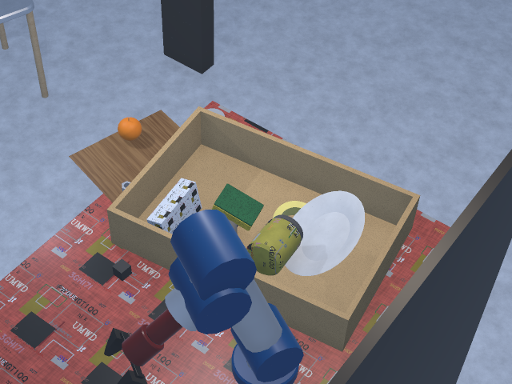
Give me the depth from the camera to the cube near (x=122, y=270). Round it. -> 202 cm
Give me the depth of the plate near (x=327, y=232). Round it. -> 199 cm
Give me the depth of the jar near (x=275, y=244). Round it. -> 191 cm
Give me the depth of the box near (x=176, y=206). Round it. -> 207 cm
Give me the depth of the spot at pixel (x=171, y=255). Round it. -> 201 cm
